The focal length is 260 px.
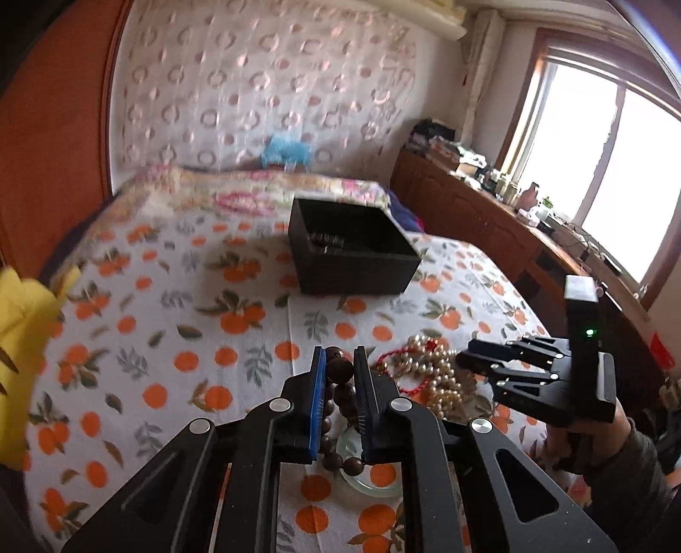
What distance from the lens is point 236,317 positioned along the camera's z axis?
22.7 cm

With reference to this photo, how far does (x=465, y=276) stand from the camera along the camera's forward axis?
1.315ft

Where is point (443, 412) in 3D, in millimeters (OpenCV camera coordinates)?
(90, 107, 198)

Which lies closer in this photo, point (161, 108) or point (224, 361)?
point (224, 361)

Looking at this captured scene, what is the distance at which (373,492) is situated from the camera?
0.142m

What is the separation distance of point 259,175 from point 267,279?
1184mm

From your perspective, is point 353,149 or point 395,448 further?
point 353,149

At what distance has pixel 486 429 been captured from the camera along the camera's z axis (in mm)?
62

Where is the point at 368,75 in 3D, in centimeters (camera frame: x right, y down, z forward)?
(22.3, -166.6, 152.1)

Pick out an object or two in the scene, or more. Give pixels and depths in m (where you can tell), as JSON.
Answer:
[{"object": "wooden sideboard", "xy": [490, 221], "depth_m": 1.335}, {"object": "brown wooden bead bracelet", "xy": [343, 398]}]

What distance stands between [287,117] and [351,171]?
72.0 cm

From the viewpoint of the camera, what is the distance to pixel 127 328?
179 mm

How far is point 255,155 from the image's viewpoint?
1778mm

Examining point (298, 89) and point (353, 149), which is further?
point (353, 149)

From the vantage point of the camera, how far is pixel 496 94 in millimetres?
1398

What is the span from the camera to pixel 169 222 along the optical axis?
30.7 centimetres

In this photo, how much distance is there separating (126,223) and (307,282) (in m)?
0.299

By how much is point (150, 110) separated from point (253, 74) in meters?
0.808
